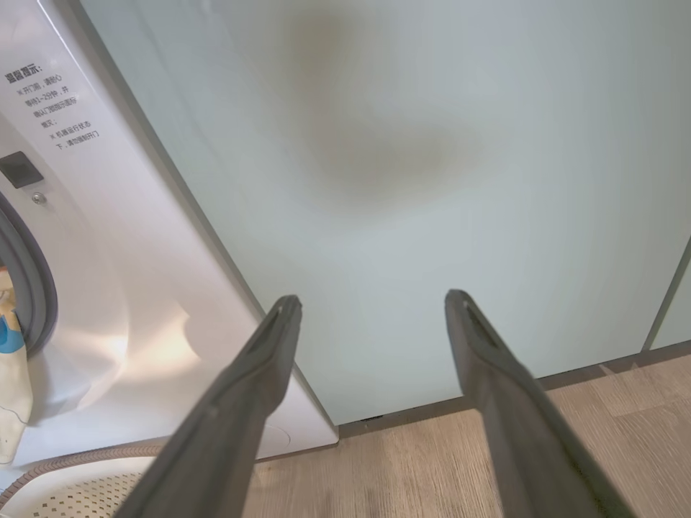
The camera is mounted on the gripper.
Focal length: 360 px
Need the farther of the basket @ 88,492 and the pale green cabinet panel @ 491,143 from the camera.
It would be the basket.
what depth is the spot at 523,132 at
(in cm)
Somewhere near 23.6 centimeters.
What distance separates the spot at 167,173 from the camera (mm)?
The spot at 167,173 sits about 239 millimeters away.
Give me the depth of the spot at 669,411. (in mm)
432 millimeters, roughly.
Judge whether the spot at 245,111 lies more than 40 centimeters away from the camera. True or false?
False
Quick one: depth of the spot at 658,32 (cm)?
20.0 centimeters, roughly.
